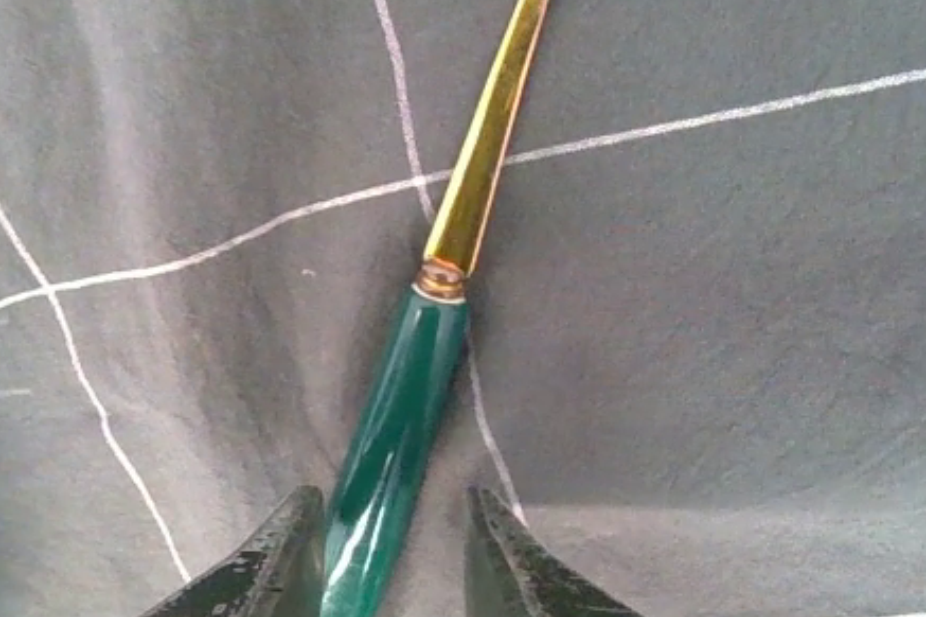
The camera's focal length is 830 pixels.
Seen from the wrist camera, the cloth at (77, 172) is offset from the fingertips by 56 mm to the left.
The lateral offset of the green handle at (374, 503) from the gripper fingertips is 3 mm to the left.
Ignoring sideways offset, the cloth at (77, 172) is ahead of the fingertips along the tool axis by 45 mm.
